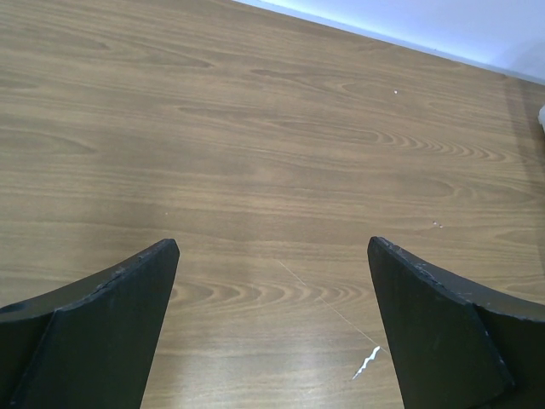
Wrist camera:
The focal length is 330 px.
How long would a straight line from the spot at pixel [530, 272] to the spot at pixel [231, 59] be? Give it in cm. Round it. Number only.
52
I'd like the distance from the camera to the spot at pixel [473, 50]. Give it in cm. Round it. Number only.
59
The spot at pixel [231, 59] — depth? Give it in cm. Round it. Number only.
45
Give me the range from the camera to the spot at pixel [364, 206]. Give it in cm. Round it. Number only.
43
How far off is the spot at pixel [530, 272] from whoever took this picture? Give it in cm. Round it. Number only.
48
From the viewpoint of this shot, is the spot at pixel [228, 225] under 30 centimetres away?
No
